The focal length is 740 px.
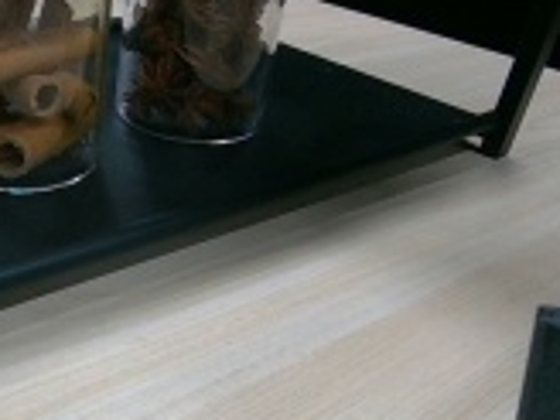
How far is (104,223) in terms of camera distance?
281 mm

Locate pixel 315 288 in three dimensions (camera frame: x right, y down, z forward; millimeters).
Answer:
(12, 30, 287)

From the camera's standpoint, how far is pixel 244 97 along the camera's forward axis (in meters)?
0.365

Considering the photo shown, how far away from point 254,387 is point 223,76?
169 mm

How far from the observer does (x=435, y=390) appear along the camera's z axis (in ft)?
0.808

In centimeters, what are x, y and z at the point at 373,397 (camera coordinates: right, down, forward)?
(2.8, 5.8, 23.7)

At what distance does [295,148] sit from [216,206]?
92 mm

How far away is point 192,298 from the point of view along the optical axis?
26.4 centimetres

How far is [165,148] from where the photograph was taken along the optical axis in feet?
1.150

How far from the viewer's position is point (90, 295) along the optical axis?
0.828 feet

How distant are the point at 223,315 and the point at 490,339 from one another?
94 millimetres

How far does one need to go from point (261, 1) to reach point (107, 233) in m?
0.139

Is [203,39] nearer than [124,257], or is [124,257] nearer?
[124,257]

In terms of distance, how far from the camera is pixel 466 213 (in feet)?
1.218

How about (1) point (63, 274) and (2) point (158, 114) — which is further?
(2) point (158, 114)

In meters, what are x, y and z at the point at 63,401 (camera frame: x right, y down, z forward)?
(-0.062, 0.055, 0.203)

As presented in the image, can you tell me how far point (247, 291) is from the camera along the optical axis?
0.275m

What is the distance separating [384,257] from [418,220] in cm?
4.3

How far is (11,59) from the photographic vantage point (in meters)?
0.271

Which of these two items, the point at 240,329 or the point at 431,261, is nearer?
the point at 240,329
